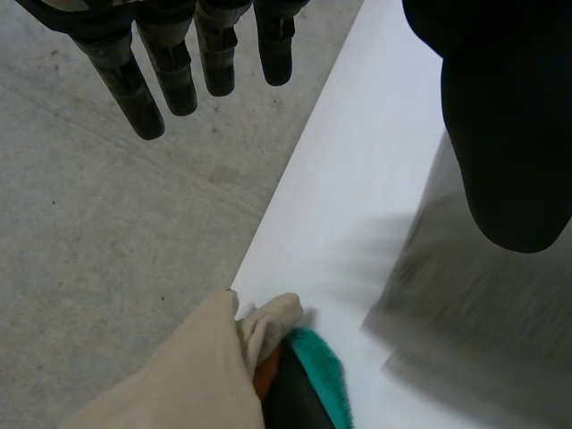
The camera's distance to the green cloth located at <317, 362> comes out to 26.2 cm.
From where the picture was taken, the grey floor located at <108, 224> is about 57.2 cm away.
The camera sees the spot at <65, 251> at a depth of 54.8 cm.
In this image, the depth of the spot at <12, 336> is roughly 51.9 cm.
